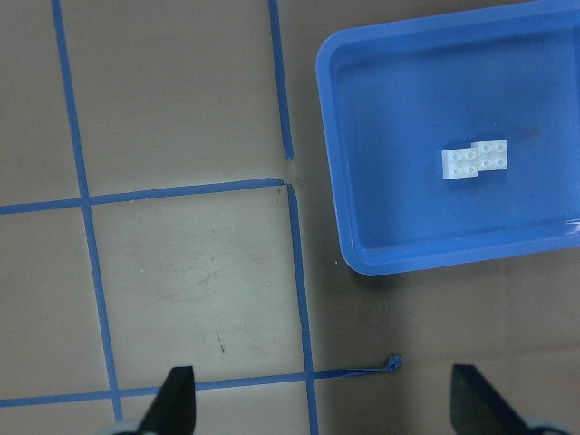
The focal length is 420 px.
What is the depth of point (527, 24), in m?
0.453
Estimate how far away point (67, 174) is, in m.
0.486
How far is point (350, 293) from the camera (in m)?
0.502
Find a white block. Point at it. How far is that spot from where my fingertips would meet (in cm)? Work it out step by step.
Where the fingertips would meet: pixel (325, 370), depth: about 16.0 cm
White block: pixel (492, 151), depth: about 46.2 cm
Ahead = object depth - fingertip depth = 46.2 - 16.0 = 30.2 cm
Right of the fingertips: about 20.8 cm
Down from the fingertips: about -13.2 cm
Total distance = sqrt(ahead^2 + right^2 + down^2) = sqrt(30.2^2 + 20.8^2 + (-13.2)^2) = 39.0 cm
